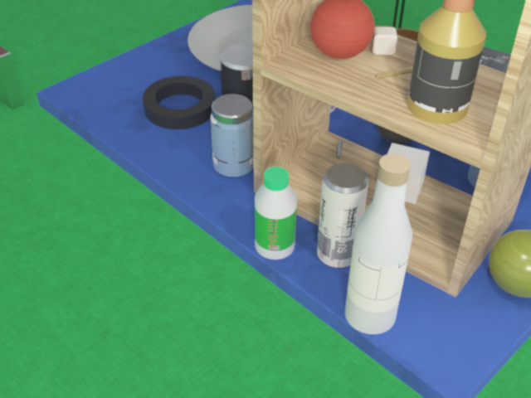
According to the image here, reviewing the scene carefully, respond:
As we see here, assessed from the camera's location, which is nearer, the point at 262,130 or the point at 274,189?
the point at 274,189

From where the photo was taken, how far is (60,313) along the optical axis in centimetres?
201.0

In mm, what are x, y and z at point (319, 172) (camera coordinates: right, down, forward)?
(77, -38, 1027)

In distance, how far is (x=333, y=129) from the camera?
112.1cm

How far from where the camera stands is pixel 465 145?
0.755 meters

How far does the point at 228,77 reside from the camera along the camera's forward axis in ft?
3.506

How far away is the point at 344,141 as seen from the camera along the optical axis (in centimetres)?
108.0

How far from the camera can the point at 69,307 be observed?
6.653 feet

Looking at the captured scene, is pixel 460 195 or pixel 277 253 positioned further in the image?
pixel 460 195

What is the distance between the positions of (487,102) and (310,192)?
28.0 centimetres

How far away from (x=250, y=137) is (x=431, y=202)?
26.2 centimetres

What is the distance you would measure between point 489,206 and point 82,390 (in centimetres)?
133.8

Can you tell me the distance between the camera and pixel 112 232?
2247 mm

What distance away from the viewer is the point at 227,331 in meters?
1.970

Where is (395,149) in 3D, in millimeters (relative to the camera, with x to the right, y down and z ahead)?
(177, -67, 982)

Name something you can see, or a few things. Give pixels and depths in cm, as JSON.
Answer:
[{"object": "charger", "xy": [384, 41], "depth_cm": 87.2}, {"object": "jar", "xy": [232, 135], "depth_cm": 97.8}]

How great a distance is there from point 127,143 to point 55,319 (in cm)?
106.3

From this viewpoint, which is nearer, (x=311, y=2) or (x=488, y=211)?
(x=488, y=211)
